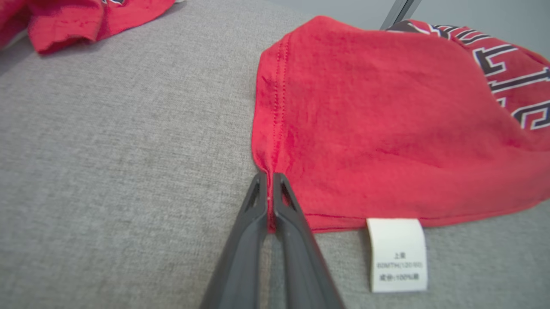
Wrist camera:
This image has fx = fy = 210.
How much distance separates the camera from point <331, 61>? 12.5 centimeters
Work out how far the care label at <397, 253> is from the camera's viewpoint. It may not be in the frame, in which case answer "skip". 9.0 centimeters
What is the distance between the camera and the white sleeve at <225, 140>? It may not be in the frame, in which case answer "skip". skip
